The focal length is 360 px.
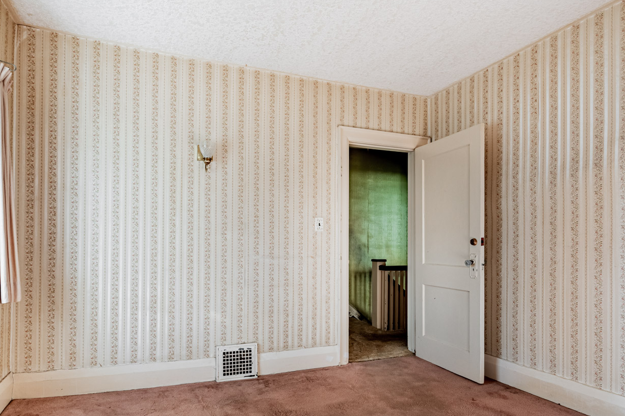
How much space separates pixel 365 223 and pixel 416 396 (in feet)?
10.7

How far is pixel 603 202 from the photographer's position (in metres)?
2.57

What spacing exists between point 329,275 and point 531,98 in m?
2.10

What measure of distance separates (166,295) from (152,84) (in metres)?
1.67

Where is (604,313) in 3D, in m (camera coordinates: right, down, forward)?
(1.83, 0.69, 2.50)

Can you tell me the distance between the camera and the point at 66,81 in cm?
258

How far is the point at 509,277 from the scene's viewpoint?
3.09 meters

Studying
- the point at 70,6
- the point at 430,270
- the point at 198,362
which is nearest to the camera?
the point at 70,6

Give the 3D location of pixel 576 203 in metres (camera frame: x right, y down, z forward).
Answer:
(1.76, -0.01, 2.71)

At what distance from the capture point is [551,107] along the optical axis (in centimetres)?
293

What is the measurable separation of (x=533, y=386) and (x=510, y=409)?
0.41m

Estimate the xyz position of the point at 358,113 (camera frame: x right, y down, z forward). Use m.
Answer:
(0.41, -0.88, 3.67)

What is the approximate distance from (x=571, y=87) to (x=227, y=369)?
327 centimetres

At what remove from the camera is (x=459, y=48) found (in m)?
3.09

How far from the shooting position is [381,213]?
5.83 m

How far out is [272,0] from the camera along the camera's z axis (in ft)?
7.71

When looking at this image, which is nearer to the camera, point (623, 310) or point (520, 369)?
point (623, 310)

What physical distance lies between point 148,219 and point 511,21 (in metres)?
2.92

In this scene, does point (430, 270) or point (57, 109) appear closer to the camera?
point (57, 109)

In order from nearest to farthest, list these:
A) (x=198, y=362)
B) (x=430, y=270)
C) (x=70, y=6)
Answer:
(x=70, y=6), (x=198, y=362), (x=430, y=270)

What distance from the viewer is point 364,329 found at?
196 inches

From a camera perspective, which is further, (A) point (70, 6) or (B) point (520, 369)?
(B) point (520, 369)

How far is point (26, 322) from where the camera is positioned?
2307 millimetres
